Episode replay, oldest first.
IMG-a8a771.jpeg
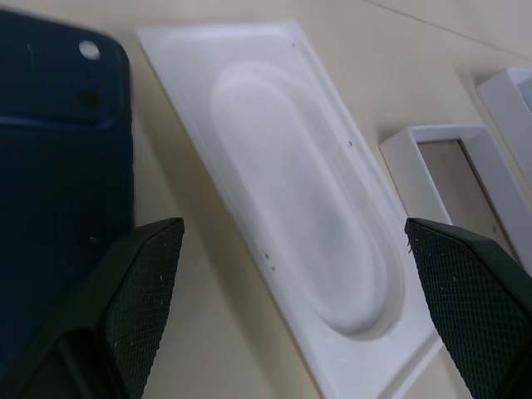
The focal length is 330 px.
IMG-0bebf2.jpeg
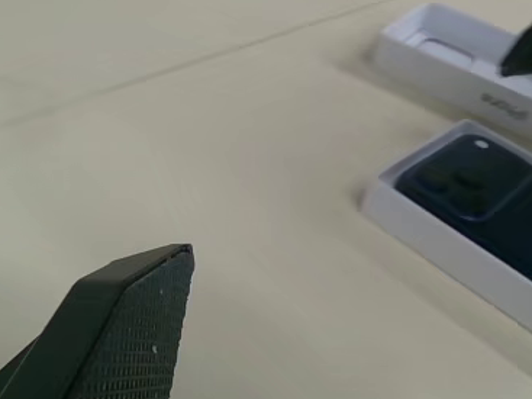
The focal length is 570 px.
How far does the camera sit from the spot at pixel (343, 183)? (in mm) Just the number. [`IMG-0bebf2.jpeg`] 270
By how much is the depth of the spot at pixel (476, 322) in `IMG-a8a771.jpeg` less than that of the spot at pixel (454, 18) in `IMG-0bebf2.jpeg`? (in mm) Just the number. 324
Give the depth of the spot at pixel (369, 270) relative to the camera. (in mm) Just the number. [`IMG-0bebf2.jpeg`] 227
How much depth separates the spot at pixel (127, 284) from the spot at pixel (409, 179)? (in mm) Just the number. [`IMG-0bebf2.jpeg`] 169
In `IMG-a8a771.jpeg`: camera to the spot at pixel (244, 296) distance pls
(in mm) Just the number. 119
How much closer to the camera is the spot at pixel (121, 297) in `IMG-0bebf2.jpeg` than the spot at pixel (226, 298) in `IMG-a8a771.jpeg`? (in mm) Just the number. 40
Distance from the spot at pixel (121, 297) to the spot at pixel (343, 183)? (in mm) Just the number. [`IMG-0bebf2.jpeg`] 204
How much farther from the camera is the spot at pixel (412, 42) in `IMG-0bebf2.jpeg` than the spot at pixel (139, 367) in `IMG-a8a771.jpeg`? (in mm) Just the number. 326
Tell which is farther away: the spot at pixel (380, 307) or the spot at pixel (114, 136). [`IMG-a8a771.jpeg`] spot at pixel (380, 307)
